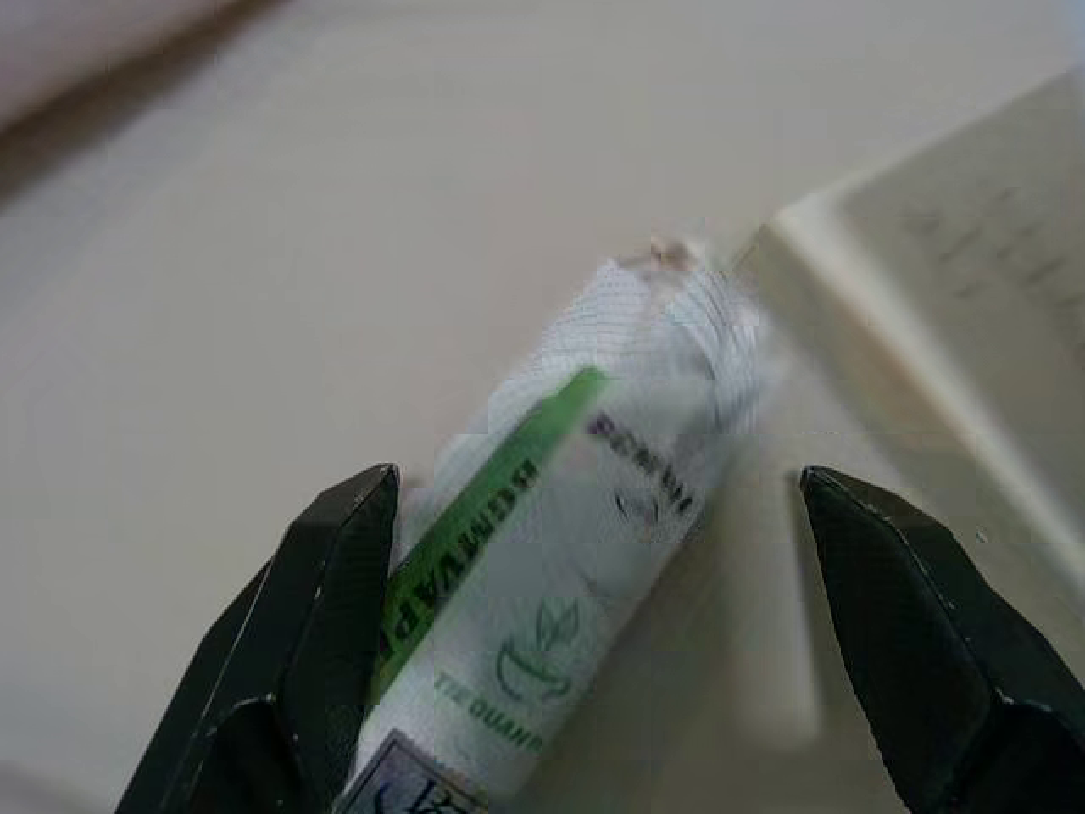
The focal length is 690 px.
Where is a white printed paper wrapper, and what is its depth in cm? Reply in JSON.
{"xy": [548, 524], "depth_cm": 10.0}
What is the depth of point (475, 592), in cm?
9.3
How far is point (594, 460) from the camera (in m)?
0.10
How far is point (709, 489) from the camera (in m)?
0.11
